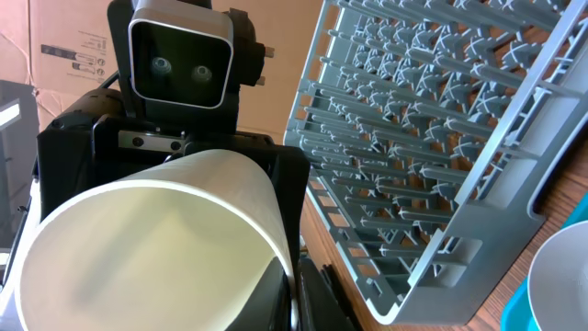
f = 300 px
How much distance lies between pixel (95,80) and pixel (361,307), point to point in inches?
29.4 inches
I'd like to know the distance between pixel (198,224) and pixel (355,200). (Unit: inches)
15.8 inches
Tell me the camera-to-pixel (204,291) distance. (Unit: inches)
4.8 inches
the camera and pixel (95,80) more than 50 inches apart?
No
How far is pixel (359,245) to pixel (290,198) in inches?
12.1 inches
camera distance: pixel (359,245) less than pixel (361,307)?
Yes
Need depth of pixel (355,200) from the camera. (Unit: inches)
20.0 inches
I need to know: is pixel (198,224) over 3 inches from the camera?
Yes
